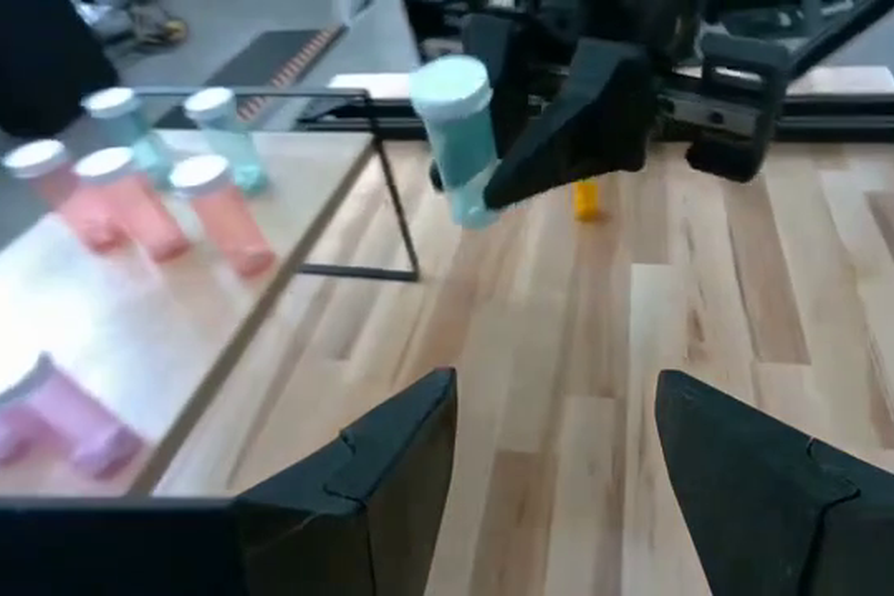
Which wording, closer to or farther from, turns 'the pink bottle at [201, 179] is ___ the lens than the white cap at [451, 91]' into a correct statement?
farther from
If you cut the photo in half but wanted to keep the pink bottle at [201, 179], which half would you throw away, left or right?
right
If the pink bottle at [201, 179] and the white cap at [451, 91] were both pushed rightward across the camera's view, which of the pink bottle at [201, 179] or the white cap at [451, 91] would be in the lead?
the white cap
